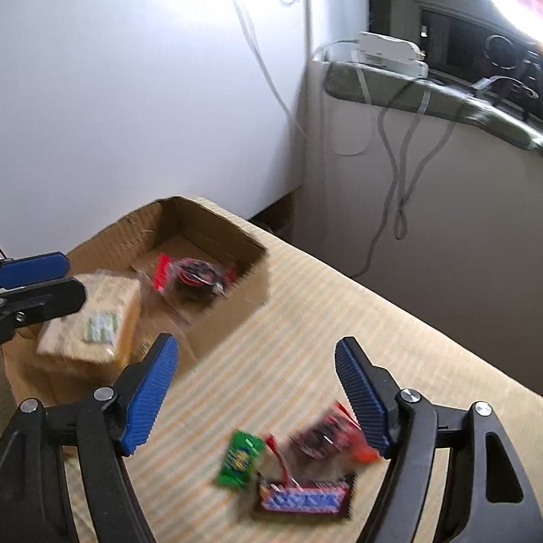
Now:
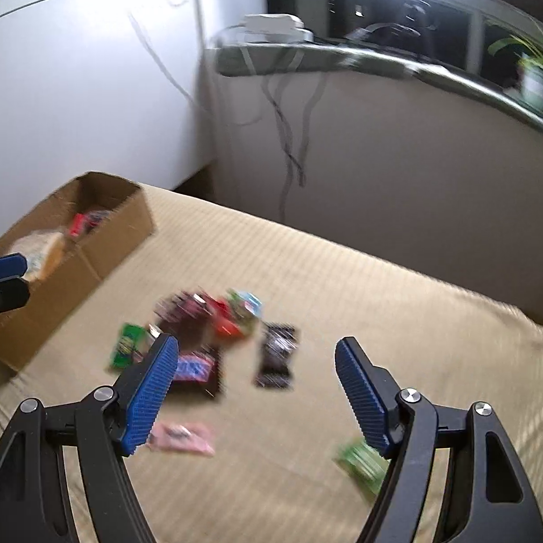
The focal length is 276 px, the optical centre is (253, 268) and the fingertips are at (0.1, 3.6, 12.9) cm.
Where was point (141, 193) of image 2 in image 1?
[266, 259]
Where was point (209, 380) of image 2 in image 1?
[341, 508]
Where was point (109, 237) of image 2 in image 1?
[221, 317]
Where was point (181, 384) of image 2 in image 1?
[314, 515]
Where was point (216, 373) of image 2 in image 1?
[348, 500]
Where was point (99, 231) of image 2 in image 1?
[212, 313]
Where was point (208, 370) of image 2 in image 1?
[342, 498]
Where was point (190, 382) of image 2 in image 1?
[324, 513]
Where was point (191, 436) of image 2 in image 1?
out of view
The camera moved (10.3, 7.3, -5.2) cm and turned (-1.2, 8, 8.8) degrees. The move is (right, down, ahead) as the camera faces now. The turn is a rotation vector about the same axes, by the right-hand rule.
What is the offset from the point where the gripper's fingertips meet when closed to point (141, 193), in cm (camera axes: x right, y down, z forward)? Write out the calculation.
In image 1: (266, 259)
Lens distortion: too large to triangulate
Estimated depth ≈ 28.5 cm
Right of the camera ≈ -12.6 cm
Down from the camera ≈ -8.4 cm
Offset = (right, down, depth) - fingertips = (-12.6, -8.4, 28.5) - (0.1, 3.6, 12.9) = (-12.7, -12.0, 15.6) cm
Between the fingers? no
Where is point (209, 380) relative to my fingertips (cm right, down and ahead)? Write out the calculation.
In image 1: (341, 508)
Lens distortion: too large to triangulate
Estimated depth ≈ 19.5 cm
Right of the camera ≈ -3.3 cm
Down from the camera ≈ 8.6 cm
Offset = (right, down, depth) - fingertips = (-3.3, 8.6, 19.5) - (0.1, 3.6, 12.9) = (-3.4, 5.0, 6.6) cm
Between the fingers? no
